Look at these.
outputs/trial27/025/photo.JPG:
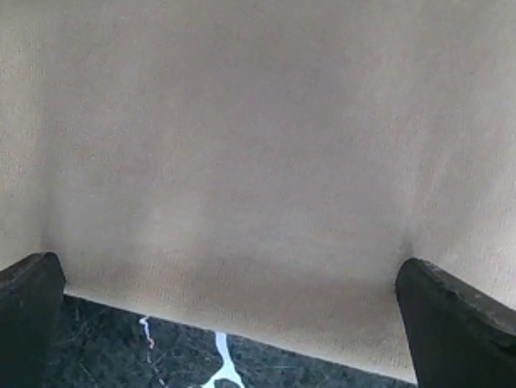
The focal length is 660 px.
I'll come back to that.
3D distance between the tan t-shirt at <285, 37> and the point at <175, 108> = 27 mm.
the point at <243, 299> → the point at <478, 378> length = 63 mm.
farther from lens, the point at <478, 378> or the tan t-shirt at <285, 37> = The tan t-shirt at <285, 37>.
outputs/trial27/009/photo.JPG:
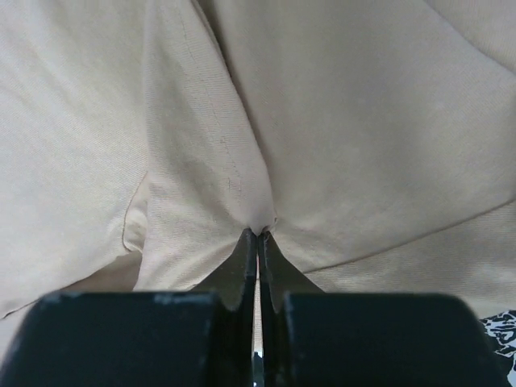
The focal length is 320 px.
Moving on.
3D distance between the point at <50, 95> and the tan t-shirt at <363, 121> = 150 mm.
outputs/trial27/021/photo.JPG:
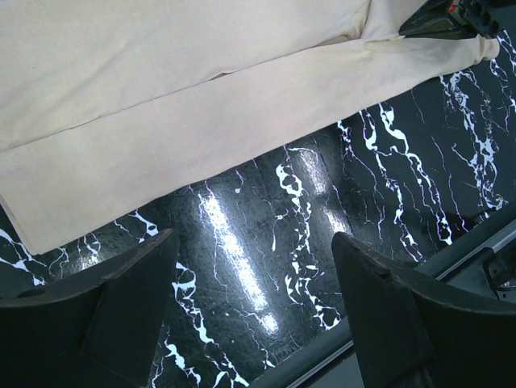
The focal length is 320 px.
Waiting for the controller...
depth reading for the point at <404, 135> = 422 mm.
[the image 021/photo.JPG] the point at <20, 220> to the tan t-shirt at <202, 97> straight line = 206 mm.
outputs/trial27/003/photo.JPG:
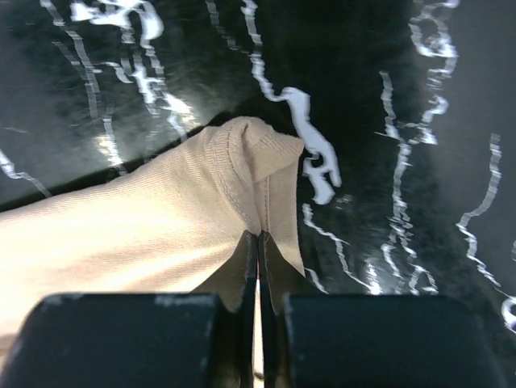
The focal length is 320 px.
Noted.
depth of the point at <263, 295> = 80 mm.
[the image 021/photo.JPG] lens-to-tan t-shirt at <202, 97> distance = 333 mm.
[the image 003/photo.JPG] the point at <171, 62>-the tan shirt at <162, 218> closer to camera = The point at <171, 62>.
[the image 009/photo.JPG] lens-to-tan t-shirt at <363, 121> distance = 124 mm.
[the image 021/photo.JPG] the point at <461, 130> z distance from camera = 456 mm.
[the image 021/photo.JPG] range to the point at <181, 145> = 325 mm.
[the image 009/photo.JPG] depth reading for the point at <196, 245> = 168 mm.
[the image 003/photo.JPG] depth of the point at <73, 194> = 150 mm.
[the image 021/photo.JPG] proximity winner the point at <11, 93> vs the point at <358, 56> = The point at <11, 93>.
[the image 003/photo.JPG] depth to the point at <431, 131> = 117 mm.
